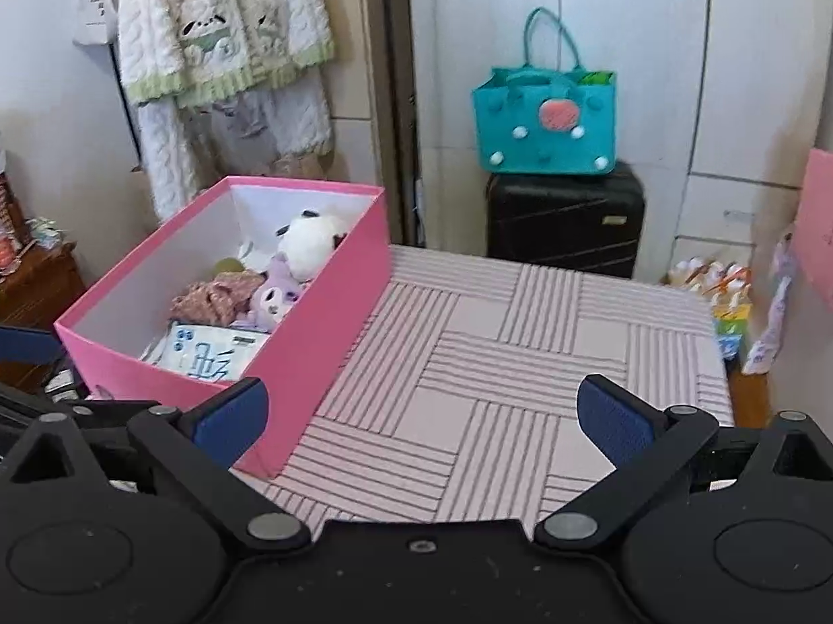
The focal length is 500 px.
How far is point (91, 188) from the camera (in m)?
1.37
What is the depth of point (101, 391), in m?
0.37
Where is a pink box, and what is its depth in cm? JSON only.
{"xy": [111, 326], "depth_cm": 40.8}
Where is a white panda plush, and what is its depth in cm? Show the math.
Location: (313, 235)
Edges: (287, 261), (340, 220)
Size in the image = sqrt((340 - 287)^2 + (261 - 220)^2) = 67 px
Physical size: about 6.8 cm
Depth = focal length * physical size / size in the image = 500 * 6.8 / 67 = 50.7 cm
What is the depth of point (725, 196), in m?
1.13
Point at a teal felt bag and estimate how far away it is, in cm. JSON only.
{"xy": [541, 120], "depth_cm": 98.1}
